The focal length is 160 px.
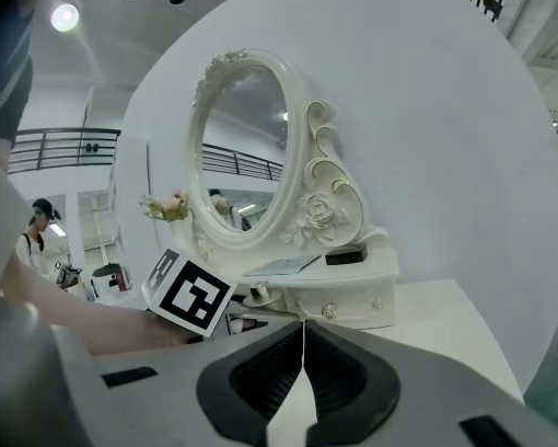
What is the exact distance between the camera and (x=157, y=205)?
1.836 feet

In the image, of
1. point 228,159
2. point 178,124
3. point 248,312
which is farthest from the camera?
point 178,124

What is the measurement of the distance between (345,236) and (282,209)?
0.150 metres

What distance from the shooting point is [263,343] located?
70 mm

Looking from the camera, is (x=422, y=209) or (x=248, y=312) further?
(x=422, y=209)

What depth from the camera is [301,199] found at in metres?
0.355

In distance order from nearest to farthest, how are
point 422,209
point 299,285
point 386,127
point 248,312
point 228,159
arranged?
point 248,312, point 299,285, point 422,209, point 386,127, point 228,159

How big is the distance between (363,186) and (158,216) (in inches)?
27.14

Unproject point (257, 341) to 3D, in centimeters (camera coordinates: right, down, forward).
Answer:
(-1.3, 5.9, 7.3)

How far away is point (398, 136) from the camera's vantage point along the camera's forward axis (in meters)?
0.272

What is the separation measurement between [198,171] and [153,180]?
73.1 centimetres

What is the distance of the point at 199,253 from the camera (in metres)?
0.601

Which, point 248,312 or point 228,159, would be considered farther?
point 228,159

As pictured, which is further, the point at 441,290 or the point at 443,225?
the point at 443,225

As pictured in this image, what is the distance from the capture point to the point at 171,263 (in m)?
0.145

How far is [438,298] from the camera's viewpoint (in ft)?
0.595

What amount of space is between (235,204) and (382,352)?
0.554m

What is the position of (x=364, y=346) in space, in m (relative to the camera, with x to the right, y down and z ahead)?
(0.039, 0.058, 0.059)

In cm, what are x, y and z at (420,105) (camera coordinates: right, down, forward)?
(28.5, -26.0, 23.6)

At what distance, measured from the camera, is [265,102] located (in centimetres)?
44.1

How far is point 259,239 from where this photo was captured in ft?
1.397

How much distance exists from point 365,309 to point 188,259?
220 mm

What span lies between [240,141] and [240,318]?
0.522 m
